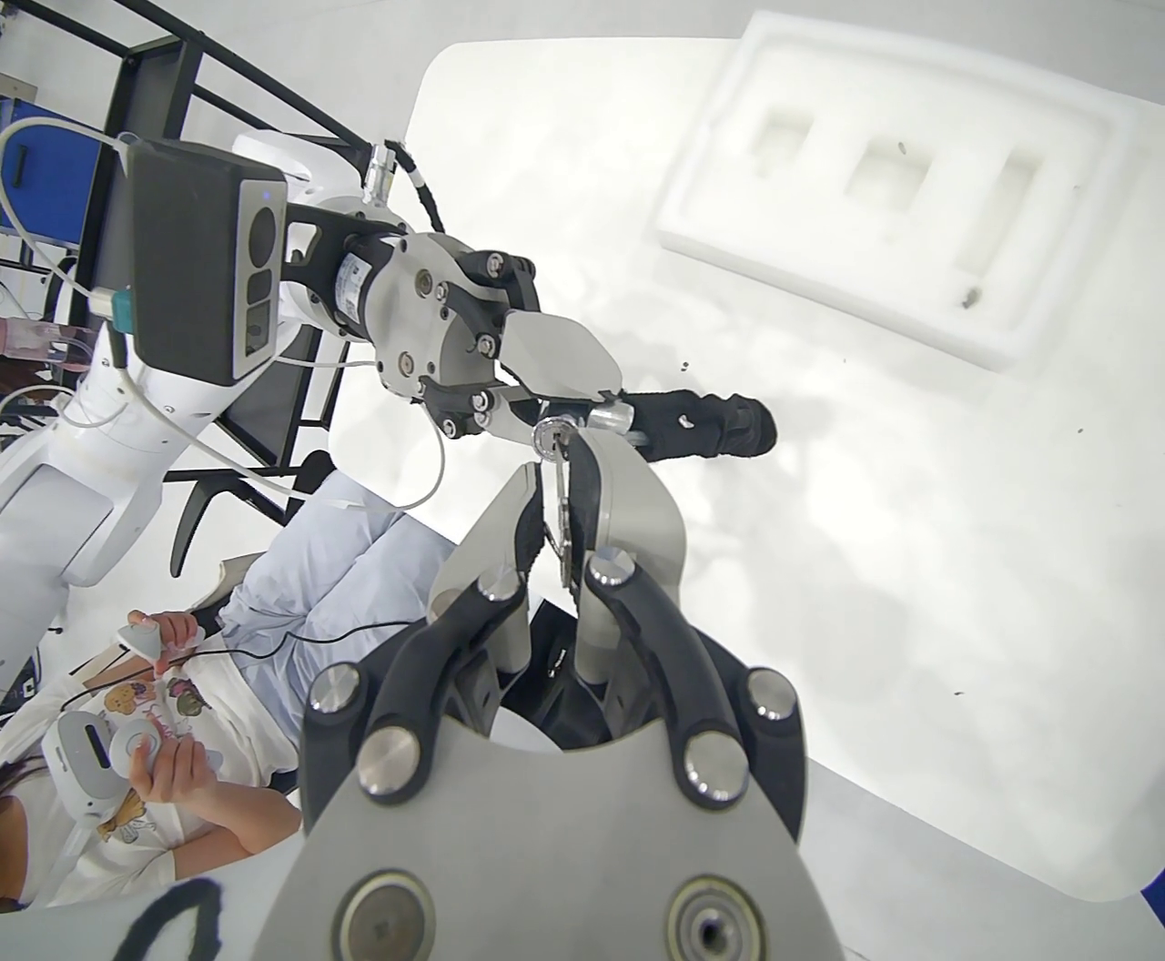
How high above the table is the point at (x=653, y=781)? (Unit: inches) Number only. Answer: 14.7
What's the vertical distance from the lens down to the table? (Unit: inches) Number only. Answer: 16.8
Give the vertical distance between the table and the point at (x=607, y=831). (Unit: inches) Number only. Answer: 15.1
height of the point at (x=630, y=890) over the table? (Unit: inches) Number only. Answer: 15.2
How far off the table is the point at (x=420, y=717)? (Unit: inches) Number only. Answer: 15.1
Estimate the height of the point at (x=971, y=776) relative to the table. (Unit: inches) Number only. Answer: 0.0
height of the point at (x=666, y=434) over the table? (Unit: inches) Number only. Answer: 9.9
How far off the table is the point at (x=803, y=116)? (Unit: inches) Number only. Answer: 1.1
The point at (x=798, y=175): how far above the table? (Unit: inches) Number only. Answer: 1.1
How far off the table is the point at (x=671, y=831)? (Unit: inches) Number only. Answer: 14.9
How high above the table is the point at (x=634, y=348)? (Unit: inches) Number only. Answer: 0.0
